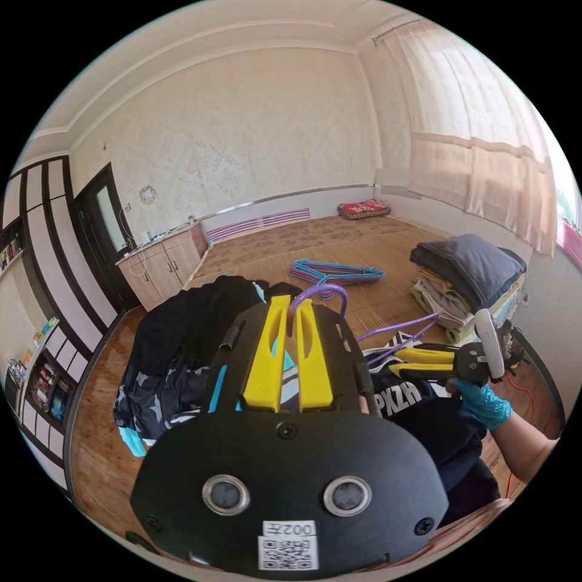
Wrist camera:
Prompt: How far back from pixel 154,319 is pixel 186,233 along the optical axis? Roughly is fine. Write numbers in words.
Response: Eighty-nine centimetres.

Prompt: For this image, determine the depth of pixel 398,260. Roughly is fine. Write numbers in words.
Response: Eighty-nine centimetres.

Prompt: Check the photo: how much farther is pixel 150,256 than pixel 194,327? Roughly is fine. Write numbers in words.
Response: Ninety-three centimetres.

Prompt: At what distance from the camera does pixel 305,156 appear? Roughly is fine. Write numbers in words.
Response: One hundred sixty-three centimetres.

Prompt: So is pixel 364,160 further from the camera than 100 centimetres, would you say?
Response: Yes.

